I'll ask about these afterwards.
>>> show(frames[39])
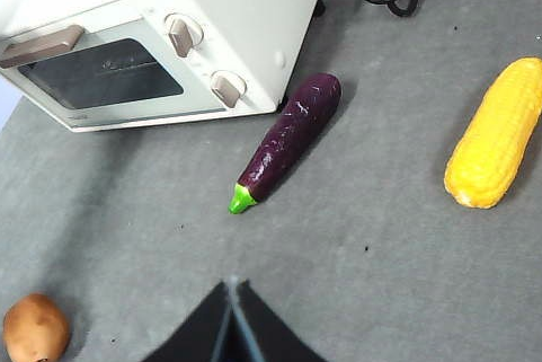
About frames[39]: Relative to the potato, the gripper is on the right.
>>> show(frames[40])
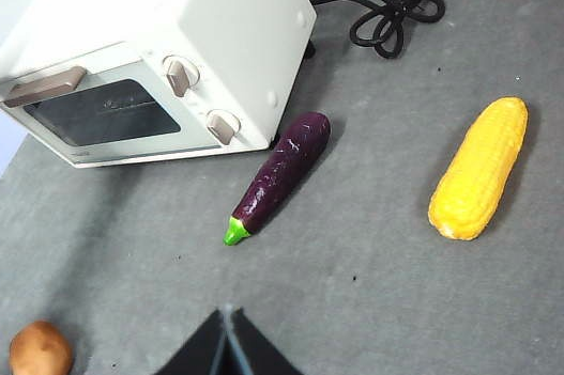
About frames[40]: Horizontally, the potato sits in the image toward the left.
